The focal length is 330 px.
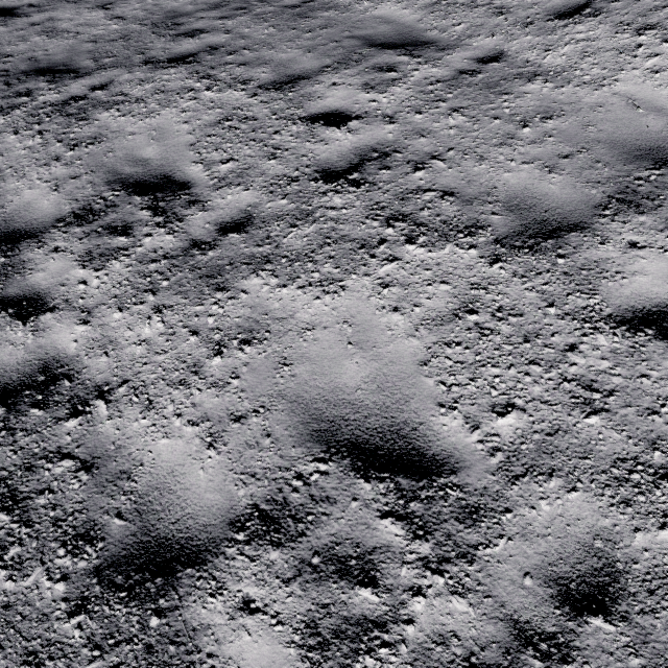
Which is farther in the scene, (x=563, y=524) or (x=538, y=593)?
(x=563, y=524)

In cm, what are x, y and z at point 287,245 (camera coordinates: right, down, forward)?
(-48, -91, 344)

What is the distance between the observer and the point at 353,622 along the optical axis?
2088 millimetres

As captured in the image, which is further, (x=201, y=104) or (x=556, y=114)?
(x=201, y=104)

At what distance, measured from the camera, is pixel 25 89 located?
5.56m

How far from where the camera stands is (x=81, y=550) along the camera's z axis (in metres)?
2.43

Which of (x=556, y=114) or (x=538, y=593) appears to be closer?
(x=538, y=593)

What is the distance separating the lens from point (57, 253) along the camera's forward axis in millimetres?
3814

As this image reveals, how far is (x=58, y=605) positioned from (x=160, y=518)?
783 millimetres

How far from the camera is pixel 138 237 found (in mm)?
3779

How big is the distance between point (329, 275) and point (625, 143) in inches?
132

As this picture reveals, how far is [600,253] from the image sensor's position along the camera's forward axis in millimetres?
2910

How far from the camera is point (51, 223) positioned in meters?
4.04

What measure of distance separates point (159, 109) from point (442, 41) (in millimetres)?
4244

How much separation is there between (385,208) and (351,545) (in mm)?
3034

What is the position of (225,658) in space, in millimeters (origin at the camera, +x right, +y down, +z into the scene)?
(-678, 2035, 2098)

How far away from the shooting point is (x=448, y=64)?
4.55 meters

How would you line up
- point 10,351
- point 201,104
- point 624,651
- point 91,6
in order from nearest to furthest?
point 624,651, point 10,351, point 201,104, point 91,6

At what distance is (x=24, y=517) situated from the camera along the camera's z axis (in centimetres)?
255

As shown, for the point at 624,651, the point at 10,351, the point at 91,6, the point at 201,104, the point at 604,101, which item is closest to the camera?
the point at 624,651

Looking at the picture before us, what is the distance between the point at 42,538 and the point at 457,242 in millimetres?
4147

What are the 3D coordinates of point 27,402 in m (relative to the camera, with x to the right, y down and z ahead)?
(-2.75, 0.61, 3.00)

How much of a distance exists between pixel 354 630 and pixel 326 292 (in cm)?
246
